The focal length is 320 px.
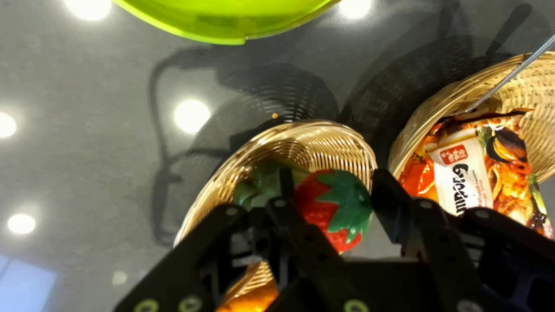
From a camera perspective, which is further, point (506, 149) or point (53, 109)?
point (506, 149)

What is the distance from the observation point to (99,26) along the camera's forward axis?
0.742ft

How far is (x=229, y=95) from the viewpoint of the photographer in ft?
0.899

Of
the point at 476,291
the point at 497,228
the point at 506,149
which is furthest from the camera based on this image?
the point at 506,149

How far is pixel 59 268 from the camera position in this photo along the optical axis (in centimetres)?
31.5

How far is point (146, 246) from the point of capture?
32.7cm

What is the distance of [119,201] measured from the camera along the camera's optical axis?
0.969 feet

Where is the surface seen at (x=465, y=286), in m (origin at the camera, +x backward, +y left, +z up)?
(-0.075, -0.044, -0.031)

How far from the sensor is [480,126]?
0.304 metres

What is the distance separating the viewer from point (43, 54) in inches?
8.89

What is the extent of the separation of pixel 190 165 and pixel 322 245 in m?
0.224

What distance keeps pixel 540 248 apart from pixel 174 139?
0.254m

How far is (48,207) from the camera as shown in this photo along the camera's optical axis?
0.925ft

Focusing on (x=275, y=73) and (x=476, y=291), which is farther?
(x=275, y=73)

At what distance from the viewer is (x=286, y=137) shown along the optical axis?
11.06 inches

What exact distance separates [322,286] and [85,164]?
0.264 metres

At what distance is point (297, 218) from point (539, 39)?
365mm

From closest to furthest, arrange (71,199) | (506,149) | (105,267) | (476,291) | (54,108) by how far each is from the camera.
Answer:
(476,291) < (54,108) < (71,199) < (506,149) < (105,267)

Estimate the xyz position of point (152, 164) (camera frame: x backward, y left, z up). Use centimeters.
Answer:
(-28.5, 11.3, -0.7)

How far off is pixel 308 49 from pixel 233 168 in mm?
121

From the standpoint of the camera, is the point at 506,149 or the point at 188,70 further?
the point at 506,149

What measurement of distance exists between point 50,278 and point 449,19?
0.459 m

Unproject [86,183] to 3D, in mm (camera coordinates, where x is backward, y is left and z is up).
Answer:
(-279, 169, -23)
